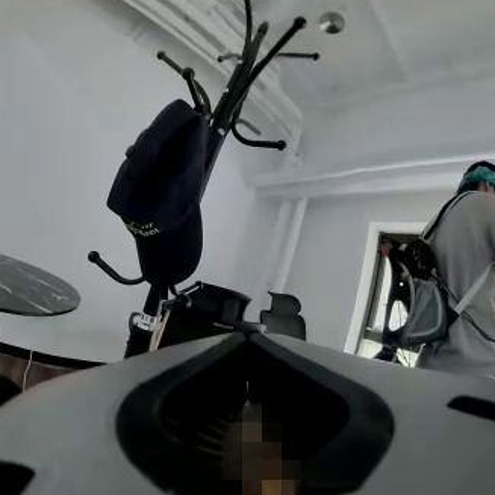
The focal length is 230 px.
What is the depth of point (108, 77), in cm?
147.0
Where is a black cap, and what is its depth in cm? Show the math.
Position in the image: (158, 189)
Opposite edges: (111, 191), (200, 195)
Apparent size = sqrt((200 - 111)**2 + (195 - 191)**2) = 89 px
True size ~ 11.7 cm
Depth = focal length * true size / apparent size = 230 * 11.7 / 89 = 30.2 cm
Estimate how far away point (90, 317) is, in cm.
136.6
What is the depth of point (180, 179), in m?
0.295
